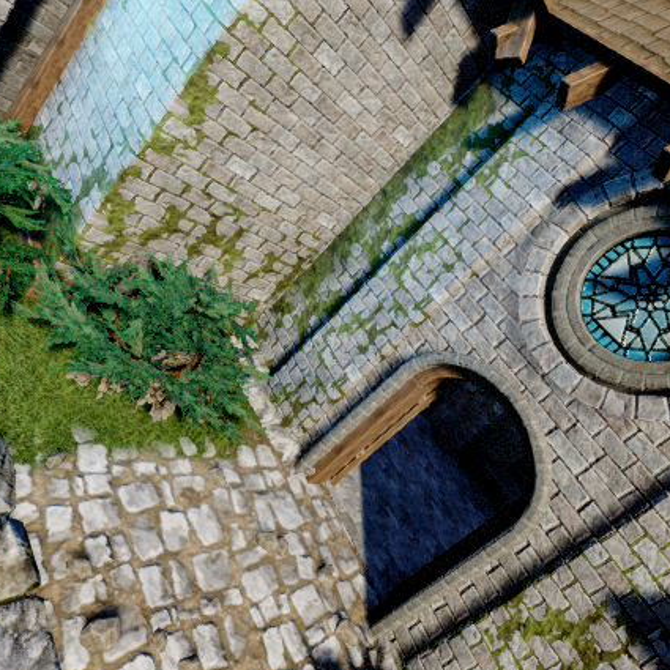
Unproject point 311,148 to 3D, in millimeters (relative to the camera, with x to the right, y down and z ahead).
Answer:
(-268, -2242, 6062)

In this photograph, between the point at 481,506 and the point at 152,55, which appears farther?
the point at 481,506

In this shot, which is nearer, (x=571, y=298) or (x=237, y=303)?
(x=571, y=298)

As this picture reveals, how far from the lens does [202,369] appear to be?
5629mm

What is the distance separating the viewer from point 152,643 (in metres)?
4.22

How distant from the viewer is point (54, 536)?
14.4ft

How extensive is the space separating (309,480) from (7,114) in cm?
646

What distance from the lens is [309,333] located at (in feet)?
23.9

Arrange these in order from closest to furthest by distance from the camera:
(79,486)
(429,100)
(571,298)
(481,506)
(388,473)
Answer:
(79,486), (571,298), (429,100), (388,473), (481,506)

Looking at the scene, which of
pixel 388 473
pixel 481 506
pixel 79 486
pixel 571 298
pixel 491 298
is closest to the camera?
pixel 79 486

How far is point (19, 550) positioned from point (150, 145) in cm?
383

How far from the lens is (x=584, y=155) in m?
5.19

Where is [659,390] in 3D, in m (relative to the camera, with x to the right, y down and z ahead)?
(3.04, 0.51, 4.58)

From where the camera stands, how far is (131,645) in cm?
415

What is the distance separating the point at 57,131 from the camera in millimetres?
6477

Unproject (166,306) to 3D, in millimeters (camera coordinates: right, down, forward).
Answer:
(-1680, -288, 5153)

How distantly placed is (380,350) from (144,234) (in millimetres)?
3102

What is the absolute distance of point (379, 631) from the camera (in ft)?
18.1

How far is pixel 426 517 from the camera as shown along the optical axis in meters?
8.27

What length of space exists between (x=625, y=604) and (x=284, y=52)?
600cm

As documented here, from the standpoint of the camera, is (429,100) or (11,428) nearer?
(11,428)

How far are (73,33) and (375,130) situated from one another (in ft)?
13.3

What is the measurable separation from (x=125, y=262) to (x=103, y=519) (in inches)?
115
